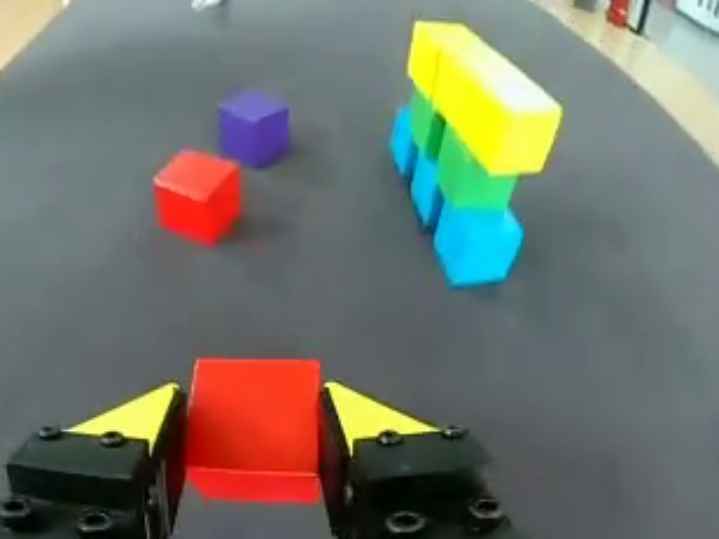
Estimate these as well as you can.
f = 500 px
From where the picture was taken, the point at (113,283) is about 20.4 cm away.
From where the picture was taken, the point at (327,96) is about 34.8 cm away.
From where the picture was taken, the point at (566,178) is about 31.4 cm away.
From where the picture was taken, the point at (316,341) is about 20.2 cm away.
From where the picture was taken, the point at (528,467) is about 17.2 cm away.
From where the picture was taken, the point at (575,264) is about 25.6 cm away.
